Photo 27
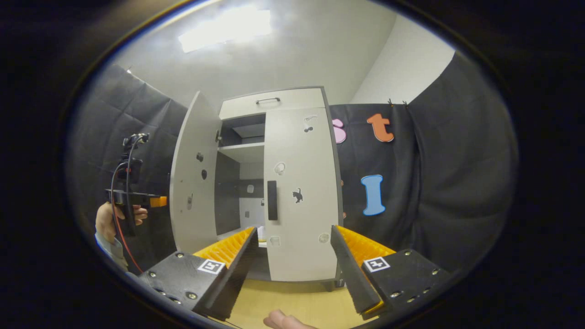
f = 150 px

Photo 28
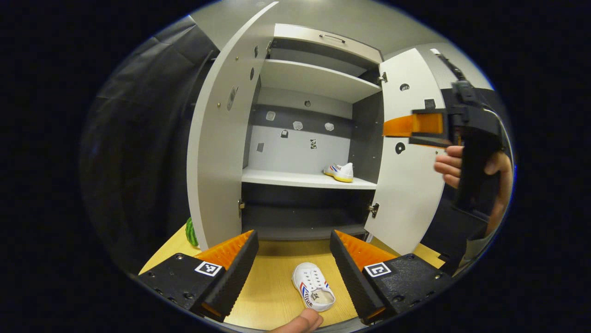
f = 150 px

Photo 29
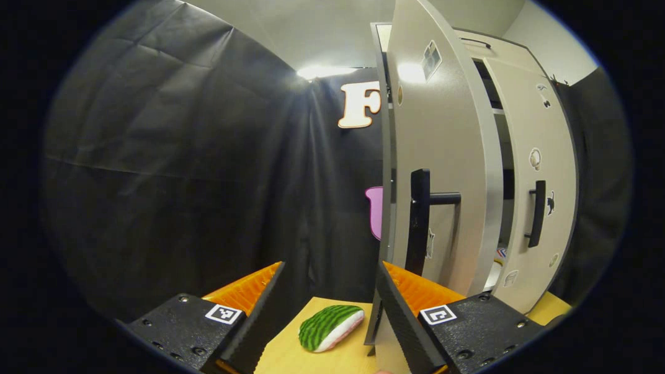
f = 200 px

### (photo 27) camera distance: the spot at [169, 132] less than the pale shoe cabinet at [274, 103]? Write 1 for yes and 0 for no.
0

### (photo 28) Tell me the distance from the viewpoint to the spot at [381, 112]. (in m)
approximately 0.457m

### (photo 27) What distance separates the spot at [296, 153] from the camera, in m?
approximately 0.545m

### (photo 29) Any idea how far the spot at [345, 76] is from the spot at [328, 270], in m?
approximately 1.277m

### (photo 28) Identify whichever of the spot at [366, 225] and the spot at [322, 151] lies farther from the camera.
the spot at [322, 151]

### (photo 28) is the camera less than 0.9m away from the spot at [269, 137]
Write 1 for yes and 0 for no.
1

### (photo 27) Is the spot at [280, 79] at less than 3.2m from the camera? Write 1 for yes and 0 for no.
1

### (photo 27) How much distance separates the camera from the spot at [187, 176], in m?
approximately 0.398m

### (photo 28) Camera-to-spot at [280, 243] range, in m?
approximately 0.513m

